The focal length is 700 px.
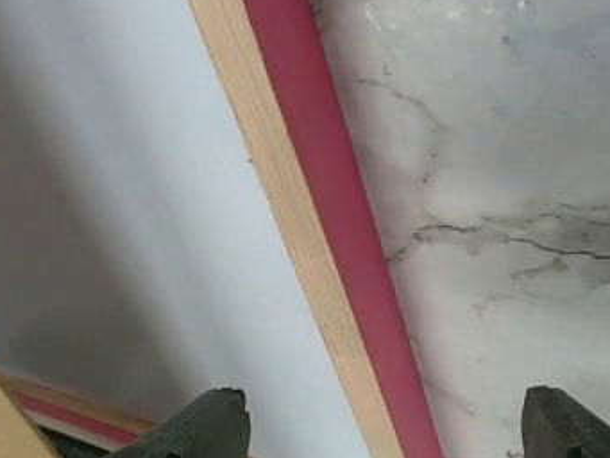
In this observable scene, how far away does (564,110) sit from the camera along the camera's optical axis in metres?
0.137

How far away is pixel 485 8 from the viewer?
135mm

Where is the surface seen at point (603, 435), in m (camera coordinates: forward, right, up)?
(0.099, 0.045, -0.031)

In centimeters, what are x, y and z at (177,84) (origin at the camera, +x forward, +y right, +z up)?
(19.7, -3.3, 3.7)

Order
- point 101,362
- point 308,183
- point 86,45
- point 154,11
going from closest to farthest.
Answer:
point 308,183, point 154,11, point 86,45, point 101,362

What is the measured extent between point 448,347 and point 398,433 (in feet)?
0.110

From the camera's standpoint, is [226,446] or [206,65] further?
[206,65]

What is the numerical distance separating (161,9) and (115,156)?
0.212 ft

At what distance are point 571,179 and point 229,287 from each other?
0.134m

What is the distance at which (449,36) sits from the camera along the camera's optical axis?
14.3cm

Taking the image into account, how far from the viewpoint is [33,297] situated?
345mm

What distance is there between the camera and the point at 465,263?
0.583ft

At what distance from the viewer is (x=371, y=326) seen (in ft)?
0.631

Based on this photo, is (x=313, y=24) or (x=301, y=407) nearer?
(x=313, y=24)

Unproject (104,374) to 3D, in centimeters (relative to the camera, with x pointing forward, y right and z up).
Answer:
(36.1, -9.9, -7.3)

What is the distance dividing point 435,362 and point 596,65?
4.29 inches

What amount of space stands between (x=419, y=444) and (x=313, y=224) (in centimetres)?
9.7

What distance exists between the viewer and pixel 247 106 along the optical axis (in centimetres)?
15.9

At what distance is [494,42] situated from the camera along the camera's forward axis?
138 millimetres

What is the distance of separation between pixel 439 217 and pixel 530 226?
2.4 centimetres

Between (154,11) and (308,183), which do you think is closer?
(308,183)

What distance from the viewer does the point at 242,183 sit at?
0.208 metres

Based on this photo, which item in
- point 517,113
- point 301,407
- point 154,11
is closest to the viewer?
point 517,113
